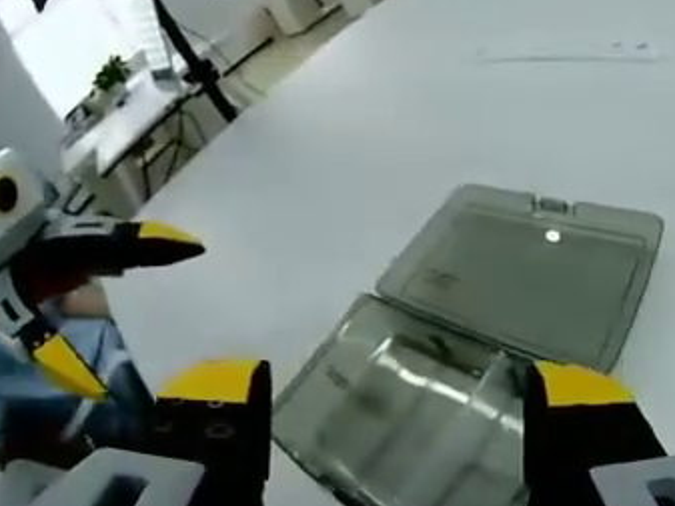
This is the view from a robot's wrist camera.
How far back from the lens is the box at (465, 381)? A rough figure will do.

About 25 cm.

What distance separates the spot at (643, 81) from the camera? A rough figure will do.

About 32 cm.

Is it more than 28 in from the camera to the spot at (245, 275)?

No.

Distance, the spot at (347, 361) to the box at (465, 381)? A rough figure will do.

About 8 cm.

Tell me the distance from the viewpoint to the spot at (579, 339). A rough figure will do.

About 20 cm.

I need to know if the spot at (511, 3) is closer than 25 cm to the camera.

No.

